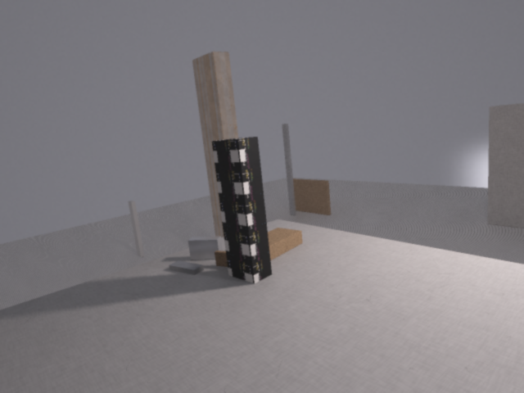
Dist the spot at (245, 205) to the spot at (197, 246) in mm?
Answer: 224 mm
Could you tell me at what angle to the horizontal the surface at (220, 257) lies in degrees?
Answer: 90°
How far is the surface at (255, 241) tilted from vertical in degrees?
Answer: 0°
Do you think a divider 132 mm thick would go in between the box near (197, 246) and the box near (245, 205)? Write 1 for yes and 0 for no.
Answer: 0
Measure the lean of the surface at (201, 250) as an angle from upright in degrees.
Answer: 0°
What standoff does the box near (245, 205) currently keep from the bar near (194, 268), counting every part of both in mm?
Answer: 68 mm
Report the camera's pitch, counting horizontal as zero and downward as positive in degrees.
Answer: 11°
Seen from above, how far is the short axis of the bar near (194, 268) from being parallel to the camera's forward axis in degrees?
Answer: 34°
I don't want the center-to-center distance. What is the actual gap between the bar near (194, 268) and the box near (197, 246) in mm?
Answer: 33 mm
